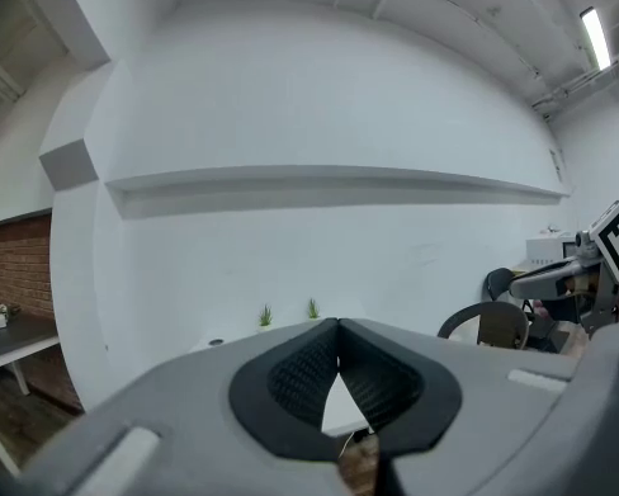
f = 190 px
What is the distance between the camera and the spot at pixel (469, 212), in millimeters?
The camera is 1130 millimeters from the spot at pixel (469, 212).
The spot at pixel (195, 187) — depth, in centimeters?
It's roughly 87.6 centimeters from the lens.
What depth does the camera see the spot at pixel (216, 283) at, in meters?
Around 0.874 meters.
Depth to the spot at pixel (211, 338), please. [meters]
0.815 meters from the camera.
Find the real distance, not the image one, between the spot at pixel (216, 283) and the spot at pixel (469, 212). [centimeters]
Approximately 171.5 centimeters.
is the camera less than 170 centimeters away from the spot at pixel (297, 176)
yes
